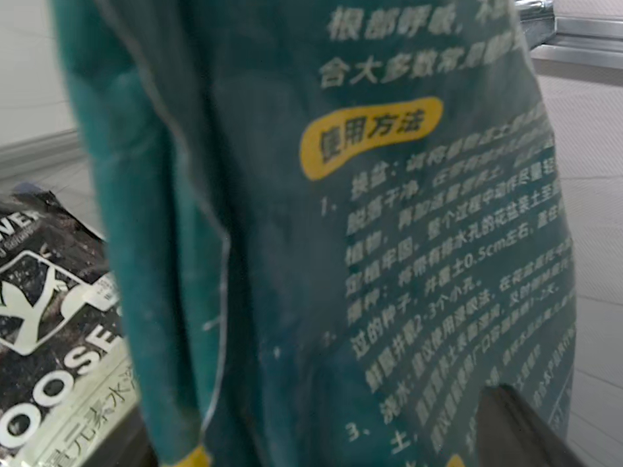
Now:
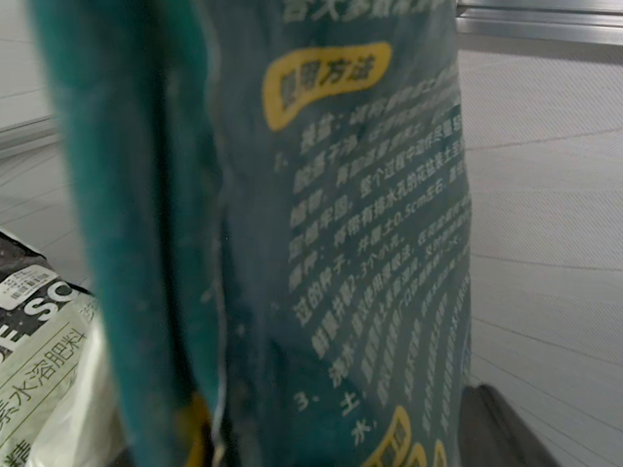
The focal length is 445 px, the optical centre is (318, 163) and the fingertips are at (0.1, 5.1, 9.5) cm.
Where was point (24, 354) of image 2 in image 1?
[118, 356]
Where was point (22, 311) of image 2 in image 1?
[115, 312]
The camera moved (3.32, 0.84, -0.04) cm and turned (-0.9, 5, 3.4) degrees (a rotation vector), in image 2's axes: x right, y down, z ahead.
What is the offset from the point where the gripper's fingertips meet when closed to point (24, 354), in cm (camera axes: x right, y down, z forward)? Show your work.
Same point in image 1: (118, 356)
Lens distortion: small
Without the rotation = (118, 356) rotated by (0.9, -5, -3.4) degrees = (83, 369)
Parallax in x = 83 - 24 = 59 px
Pixels from centre = 83 - 318 = -235 px
Depth = (focal length * move right - pixels from centre * move ahead) / parallax = (445 * 3.32 - (-235) * (-0.04)) / 59 = (1477.4 - 9.4) / 59 = 1468 / 59 = 24.9 cm
Right of the camera ≈ -16.6 cm
Down from the camera ≈ 10.0 cm
From the fingertips = (right, down, depth) - fingertips = (-16.6, 10.0, 24.9) - (0.1, 5.1, 9.5) = (-16.7, 4.9, 15.4) cm
If I closed now, would that point be between the fingertips? no
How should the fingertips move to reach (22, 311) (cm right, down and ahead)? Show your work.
Same point in image 1: (115, 312)
Lens distortion: small
Without the rotation = (115, 312) rotated by (0.9, -5, -3.4) degrees = (77, 324)
Parallax in x = 77 - 22 = 55 px
Pixels from centre = 77 - 318 = -241 px
Depth = (focal length * move right - pixels from centre * move ahead) / parallax = (445 * 3.32 - (-241) * (-0.04)) / 55 = (1477.4 - 9.64) / 55 = 1467.76 / 55 = 26.7 cm
Right of the camera ≈ -17.9 cm
Down from the camera ≈ 8.3 cm
From the fingertips = (right, down, depth) - fingertips = (-17.9, 8.3, 26.7) - (0.1, 5.1, 9.5) = (-18.0, 3.2, 17.2) cm
If I closed now, would that point be between the fingertips? no
